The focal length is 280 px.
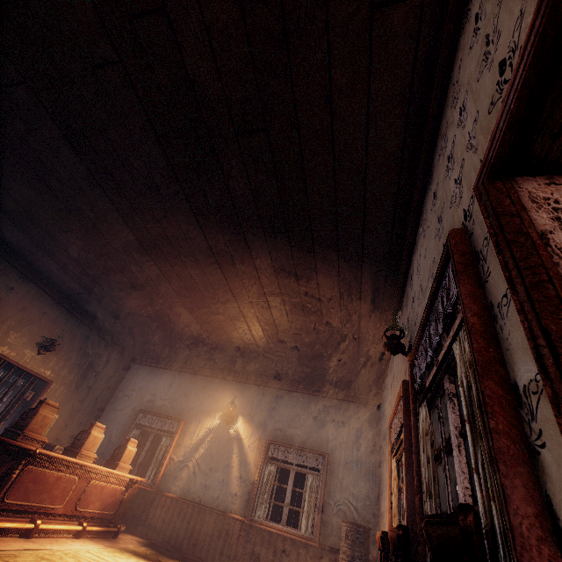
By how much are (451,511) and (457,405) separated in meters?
0.59

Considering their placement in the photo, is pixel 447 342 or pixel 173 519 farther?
pixel 173 519

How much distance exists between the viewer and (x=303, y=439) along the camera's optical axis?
700 cm

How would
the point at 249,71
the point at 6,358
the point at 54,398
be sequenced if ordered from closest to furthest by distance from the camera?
1. the point at 249,71
2. the point at 6,358
3. the point at 54,398

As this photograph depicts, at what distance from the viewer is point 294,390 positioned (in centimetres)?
777

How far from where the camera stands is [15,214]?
4.98 meters

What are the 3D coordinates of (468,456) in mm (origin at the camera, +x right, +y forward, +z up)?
(968, 1451, -905)

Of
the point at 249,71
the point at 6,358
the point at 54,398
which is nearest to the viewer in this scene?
the point at 249,71

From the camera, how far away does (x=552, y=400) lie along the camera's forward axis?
0.63 metres

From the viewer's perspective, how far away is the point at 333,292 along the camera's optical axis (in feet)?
14.8

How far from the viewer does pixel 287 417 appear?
292 inches

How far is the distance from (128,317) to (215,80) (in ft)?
20.6

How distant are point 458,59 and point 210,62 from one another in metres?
1.99

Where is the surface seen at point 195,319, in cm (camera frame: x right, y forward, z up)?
(-194, 636, -86)

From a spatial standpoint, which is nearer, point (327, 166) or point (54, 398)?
point (327, 166)

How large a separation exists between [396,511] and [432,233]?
3.13 metres

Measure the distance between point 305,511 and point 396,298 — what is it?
5.25m

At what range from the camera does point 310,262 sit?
412 cm

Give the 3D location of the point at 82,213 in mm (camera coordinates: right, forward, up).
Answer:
(-3202, 4523, 1081)

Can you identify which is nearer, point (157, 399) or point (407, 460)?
point (407, 460)

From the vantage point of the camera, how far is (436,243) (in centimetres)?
219

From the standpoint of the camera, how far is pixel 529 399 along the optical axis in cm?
87

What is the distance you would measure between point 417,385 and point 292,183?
7.84 feet
